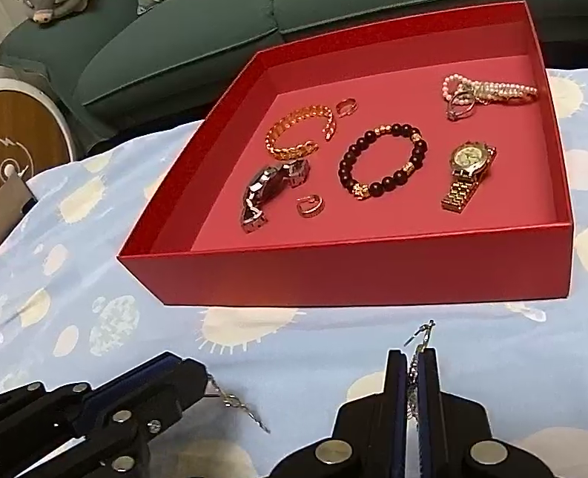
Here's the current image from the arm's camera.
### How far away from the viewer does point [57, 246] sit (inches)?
I'd estimate 17.0 in.

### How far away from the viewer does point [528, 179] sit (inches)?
I'd estimate 9.0 in.

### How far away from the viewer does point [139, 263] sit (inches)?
I'd estimate 10.0 in.

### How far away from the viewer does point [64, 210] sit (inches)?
I'd estimate 18.7 in.

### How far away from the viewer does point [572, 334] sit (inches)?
I'd estimate 6.4 in.

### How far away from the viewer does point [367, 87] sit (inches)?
I'd estimate 14.5 in.

